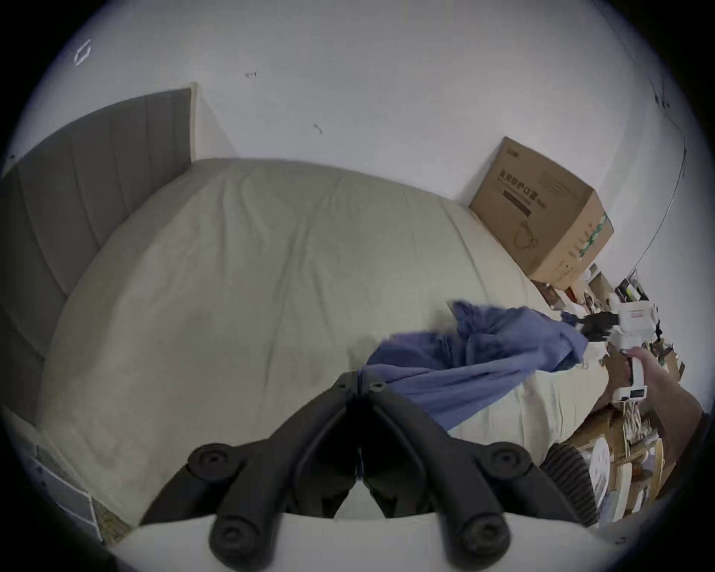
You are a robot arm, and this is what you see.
Operator: Does the point at 437,439 appear closer to the camera than the point at 512,430 in this picture?
A. Yes
B. No
Robot: A.
Operator: Report the point-to-point distance between the point at 437,439 and the point at 512,430.
A. 77 centimetres
B. 41 centimetres
Robot: B.
Operator: Give me the range from the camera to the point at 514,180.
A. 78 centimetres
B. 194 centimetres
C. 123 centimetres
D. 306 centimetres
Robot: A.
Operator: What distance is the point at 272,199 from the camera at?
A. 26 centimetres
B. 116 centimetres
C. 55 centimetres
Robot: C.
Operator: How far from the point at 319,257 is the point at 514,180?
A. 104 centimetres
B. 147 centimetres
Robot: A.
